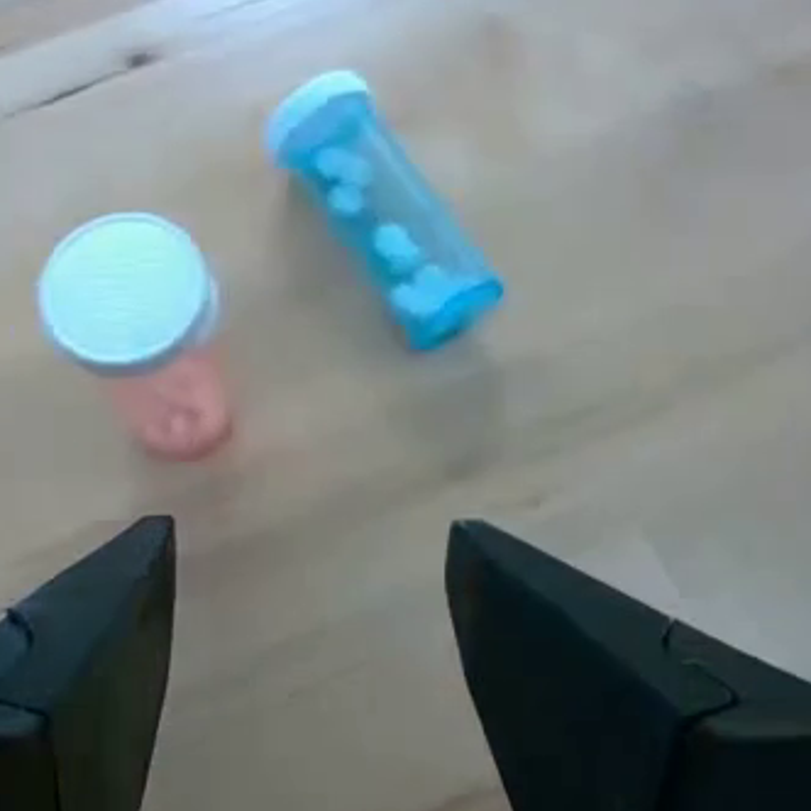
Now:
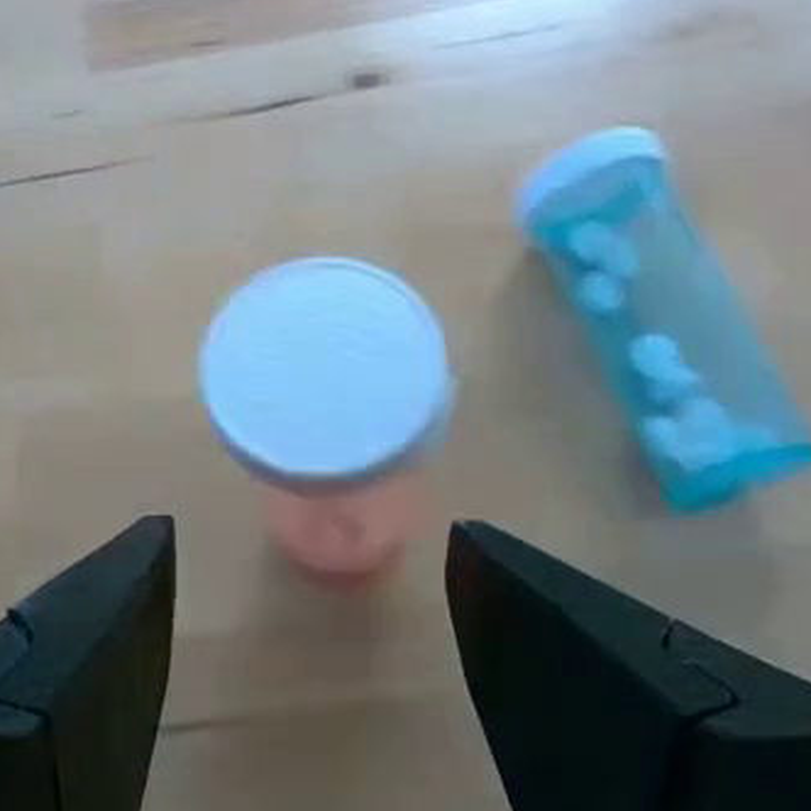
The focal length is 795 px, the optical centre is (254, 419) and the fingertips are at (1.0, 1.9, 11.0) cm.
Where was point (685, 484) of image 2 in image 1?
[422, 331]
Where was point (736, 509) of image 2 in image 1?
[463, 343]
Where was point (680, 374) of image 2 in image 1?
[411, 251]
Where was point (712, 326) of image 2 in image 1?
[425, 210]
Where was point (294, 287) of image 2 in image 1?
[93, 241]
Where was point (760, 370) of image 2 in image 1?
[461, 235]
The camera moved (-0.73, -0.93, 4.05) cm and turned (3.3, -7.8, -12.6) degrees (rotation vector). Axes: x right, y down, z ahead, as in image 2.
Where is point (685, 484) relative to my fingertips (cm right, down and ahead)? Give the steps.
Match in image 1: (422, 331)
Lens distortion: small
With the camera's turn undone = (422, 331) rotated by (-3.3, 7.8, 12.6) degrees = (548, 426)
Disparity in x = 548 - 685 = -137 px
Pixels from centre = 548 - 254 = 294 px
Depth = (focal length * move right - pixels from centre * move ahead) / disparity = (795 * (-0.73) - 294 * 4.05) / (-137) = (-580.35 - 1190.7) / (-137) = -1771.05 / (-137) = 12.9 cm
Right of the camera = (x - centre x) * depth / focal length = (685 - 254) * 12.9 / 795 = 7.0 cm
Down from the camera = (y - centre y) * depth / focal length = (484 - 419) * 12.9 / 795 = 1.1 cm
From the fingertips = (right, down, depth) - fingertips = (7.0, 1.1, 12.9) - (1.0, 1.9, 11.0) = (6.0, -0.8, 1.9) cm
If I closed now, would that point be between the fingertips? no
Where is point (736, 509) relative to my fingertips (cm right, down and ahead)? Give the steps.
Match in image 1: (463, 343)
Lens distortion: small
With the camera's turn undone = (463, 343) rotated by (-3.3, 7.8, 12.6) degrees = (590, 448)
Disparity in x = 590 - 736 = -146 px
Pixels from centre = 590 - 254 = 336 px
Depth = (focal length * move right - pixels from centre * move ahead) / disparity = (795 * (-0.73) - 336 * 4.05) / (-146) = (-580.35 - 1360.8) / (-146) = -1941.15 / (-146) = 13.3 cm
Right of the camera = (x - centre x) * depth / focal length = (736 - 254) * 13.3 / 795 = 8.1 cm
Down from the camera = (y - centre y) * depth / focal length = (509 - 419) * 13.3 / 795 = 1.5 cm
From the fingertips = (right, down, depth) - fingertips = (8.1, 1.5, 13.3) - (1.0, 1.9, 11.0) = (7.1, -0.4, 2.3) cm
If I closed now, would that point be between the fingertips? no
